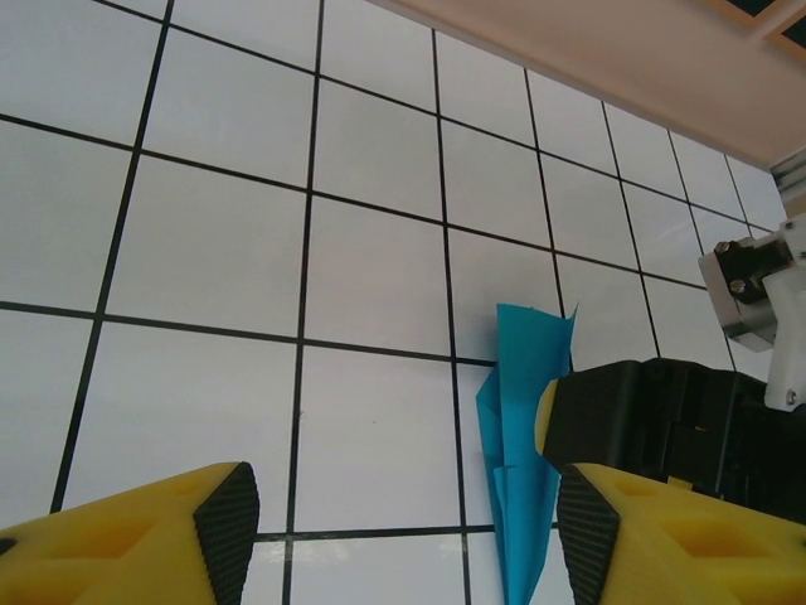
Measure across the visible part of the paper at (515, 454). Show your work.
True size ~ 16.8 cm
Opposite edges: (502, 579), (531, 308)
Size in pixels = sqrt((531 - 502)**2 + (579 - 308)**2) = 273 px
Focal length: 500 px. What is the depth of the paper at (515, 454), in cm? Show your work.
Distance = focal length * true size / size in pixels = 500 * 16.8 / 273 = 30.8 cm
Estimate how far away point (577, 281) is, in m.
0.398
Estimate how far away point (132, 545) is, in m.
0.066
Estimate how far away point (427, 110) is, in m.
0.392
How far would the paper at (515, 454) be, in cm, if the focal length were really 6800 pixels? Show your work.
Distance = focal length * true size / size in pixels = 6800 * 16.8 / 273 = 418.5 cm
